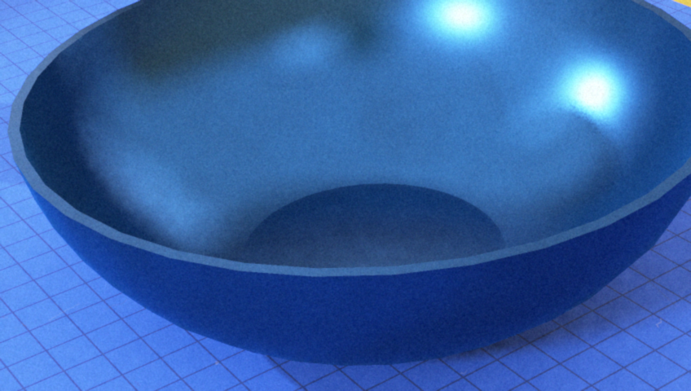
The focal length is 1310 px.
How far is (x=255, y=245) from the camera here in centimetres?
37.6

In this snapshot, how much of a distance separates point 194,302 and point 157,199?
10.1 cm

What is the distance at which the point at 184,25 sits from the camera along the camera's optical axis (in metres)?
0.407

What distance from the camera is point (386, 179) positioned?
40.4 centimetres

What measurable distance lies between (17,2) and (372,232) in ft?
0.822

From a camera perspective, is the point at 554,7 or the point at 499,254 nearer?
the point at 499,254

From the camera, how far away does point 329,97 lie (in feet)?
1.382

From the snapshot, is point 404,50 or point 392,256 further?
point 404,50

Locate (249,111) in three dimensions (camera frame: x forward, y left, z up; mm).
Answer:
(414, 30, 27)

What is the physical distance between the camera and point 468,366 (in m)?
0.330

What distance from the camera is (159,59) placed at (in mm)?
401

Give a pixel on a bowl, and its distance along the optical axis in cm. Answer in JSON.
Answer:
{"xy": [361, 164], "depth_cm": 41.1}

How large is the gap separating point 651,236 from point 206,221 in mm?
140

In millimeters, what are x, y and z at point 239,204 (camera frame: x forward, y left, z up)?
(393, 32, -3)

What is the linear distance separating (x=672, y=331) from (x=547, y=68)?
10.1cm

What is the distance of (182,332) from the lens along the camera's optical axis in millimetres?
349

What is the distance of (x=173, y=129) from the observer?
0.399 metres

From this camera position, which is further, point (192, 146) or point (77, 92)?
point (192, 146)
